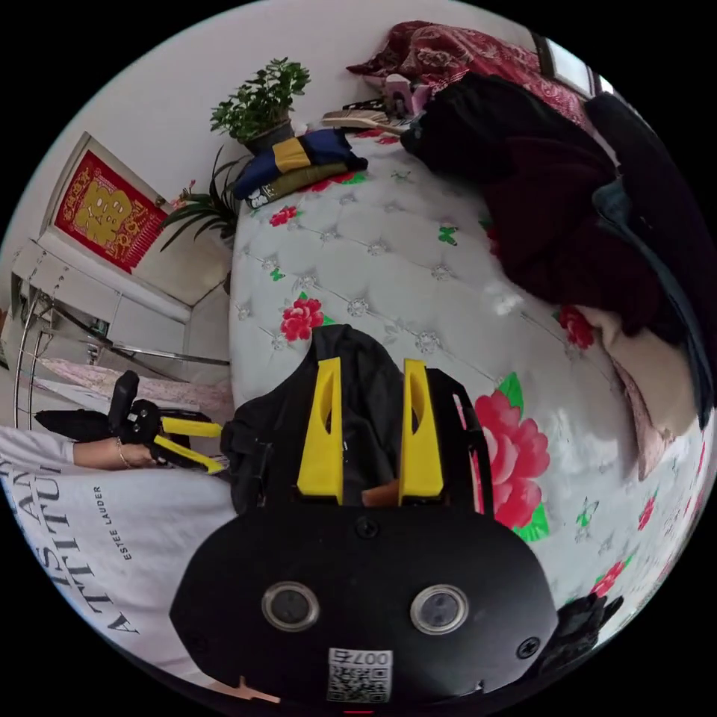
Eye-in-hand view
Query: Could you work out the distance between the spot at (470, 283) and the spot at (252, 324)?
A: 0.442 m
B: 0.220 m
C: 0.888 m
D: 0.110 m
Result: A
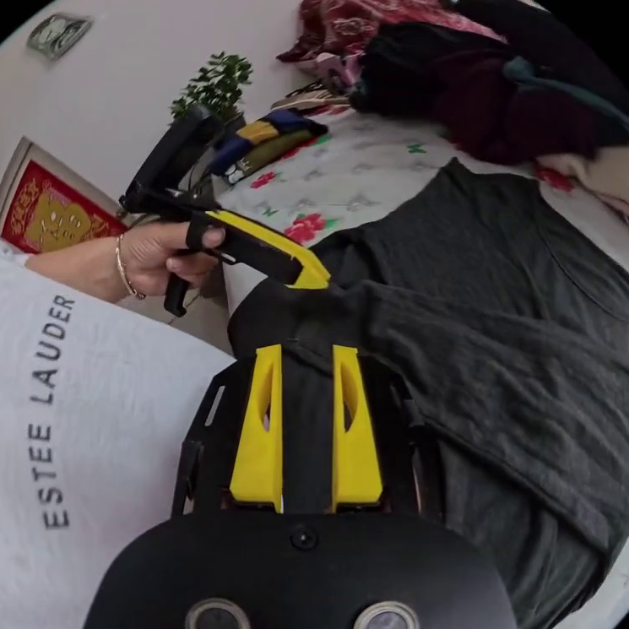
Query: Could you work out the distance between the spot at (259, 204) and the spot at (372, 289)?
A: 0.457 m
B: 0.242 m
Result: A
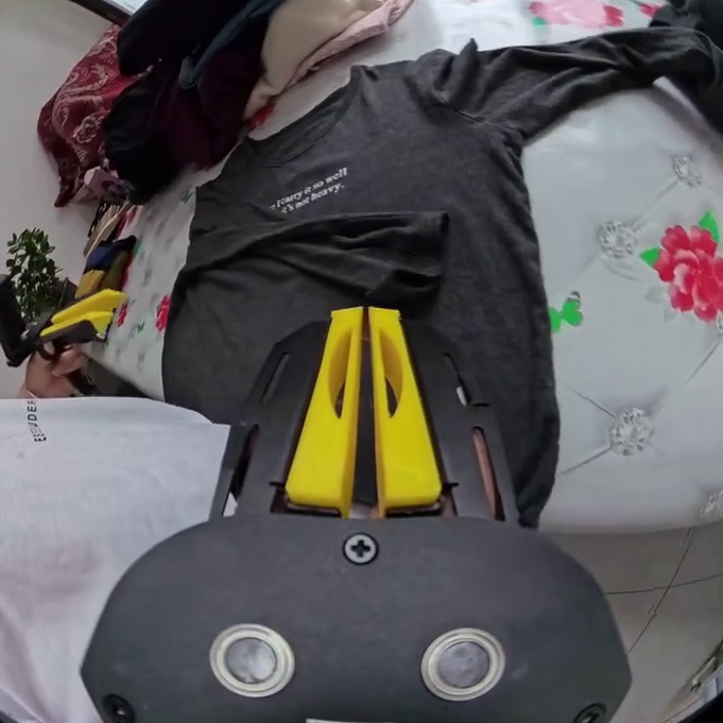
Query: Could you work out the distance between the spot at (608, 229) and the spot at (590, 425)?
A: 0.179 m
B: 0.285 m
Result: A
